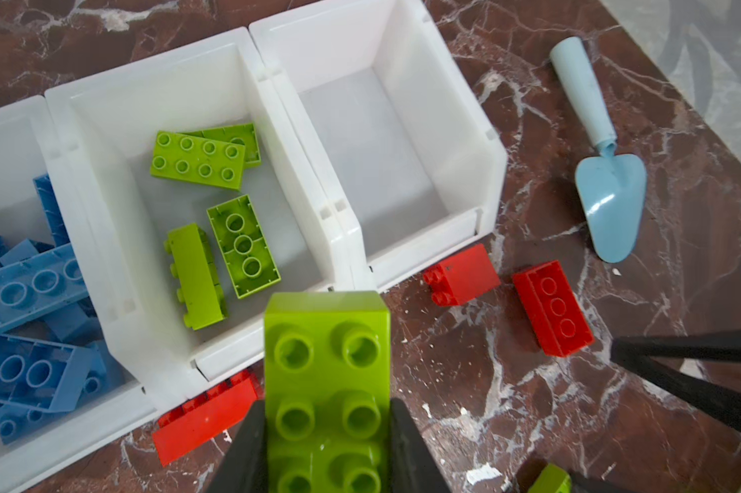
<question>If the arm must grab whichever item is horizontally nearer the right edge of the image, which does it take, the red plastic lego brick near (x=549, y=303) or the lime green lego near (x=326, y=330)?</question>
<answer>The red plastic lego brick.</answer>
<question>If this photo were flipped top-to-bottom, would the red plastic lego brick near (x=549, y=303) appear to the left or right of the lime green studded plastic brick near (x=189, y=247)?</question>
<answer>Right.</answer>
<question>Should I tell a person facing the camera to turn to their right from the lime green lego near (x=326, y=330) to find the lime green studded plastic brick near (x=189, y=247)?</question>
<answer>Yes.</answer>
